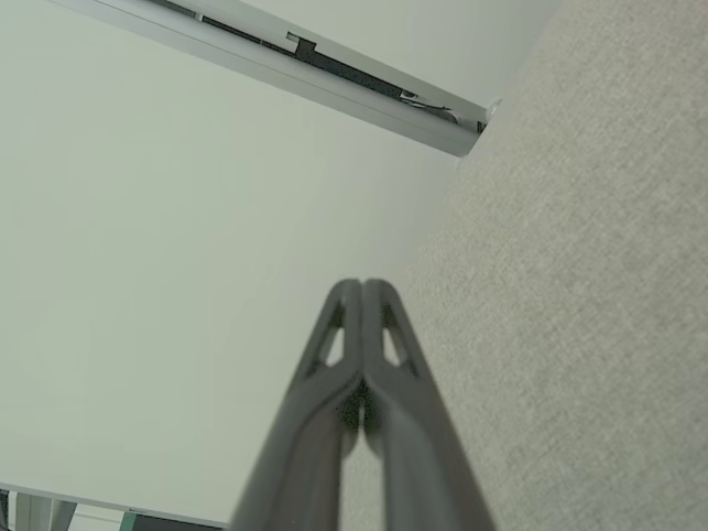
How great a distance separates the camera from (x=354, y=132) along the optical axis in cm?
69.1

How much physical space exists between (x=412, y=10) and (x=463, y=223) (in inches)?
14.36

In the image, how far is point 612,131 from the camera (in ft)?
0.736

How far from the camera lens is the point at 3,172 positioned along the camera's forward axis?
2.362 feet

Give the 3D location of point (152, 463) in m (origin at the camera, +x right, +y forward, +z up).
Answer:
(-0.381, 1.022, -0.373)

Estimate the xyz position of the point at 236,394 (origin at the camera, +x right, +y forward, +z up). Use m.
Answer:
(-0.203, 0.932, -0.222)

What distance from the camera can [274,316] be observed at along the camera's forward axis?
2.777 ft

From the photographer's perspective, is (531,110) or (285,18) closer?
(531,110)

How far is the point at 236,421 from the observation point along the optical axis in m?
0.964

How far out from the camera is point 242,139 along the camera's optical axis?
695mm

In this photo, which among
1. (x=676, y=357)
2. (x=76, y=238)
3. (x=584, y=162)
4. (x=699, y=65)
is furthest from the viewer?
(x=76, y=238)

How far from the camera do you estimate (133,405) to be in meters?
0.944

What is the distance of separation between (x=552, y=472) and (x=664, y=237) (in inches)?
3.69

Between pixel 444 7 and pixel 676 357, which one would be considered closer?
pixel 676 357

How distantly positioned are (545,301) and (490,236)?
7.6 cm

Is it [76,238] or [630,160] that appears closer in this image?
[630,160]

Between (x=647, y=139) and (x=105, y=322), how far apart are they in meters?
0.830

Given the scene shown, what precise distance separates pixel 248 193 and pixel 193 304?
211 mm

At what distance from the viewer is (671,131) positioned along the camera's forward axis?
19.2 centimetres

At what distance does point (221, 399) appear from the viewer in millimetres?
938

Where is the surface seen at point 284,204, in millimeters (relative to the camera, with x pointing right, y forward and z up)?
(-96, 745, 85)

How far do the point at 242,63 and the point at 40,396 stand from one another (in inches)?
26.88

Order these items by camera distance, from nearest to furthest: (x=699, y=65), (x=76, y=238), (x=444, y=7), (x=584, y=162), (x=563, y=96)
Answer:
(x=699, y=65), (x=584, y=162), (x=563, y=96), (x=444, y=7), (x=76, y=238)
